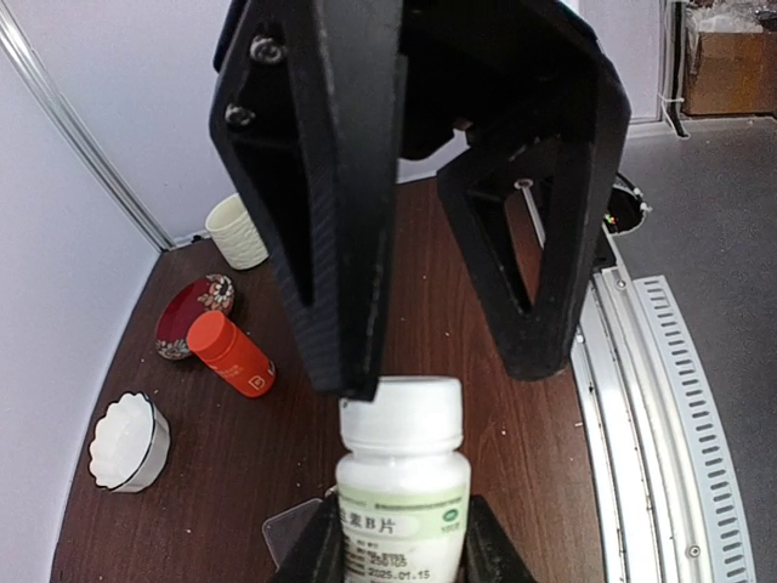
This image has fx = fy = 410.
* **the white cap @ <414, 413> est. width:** 14 millimeters
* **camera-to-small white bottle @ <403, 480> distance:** 70 millimeters
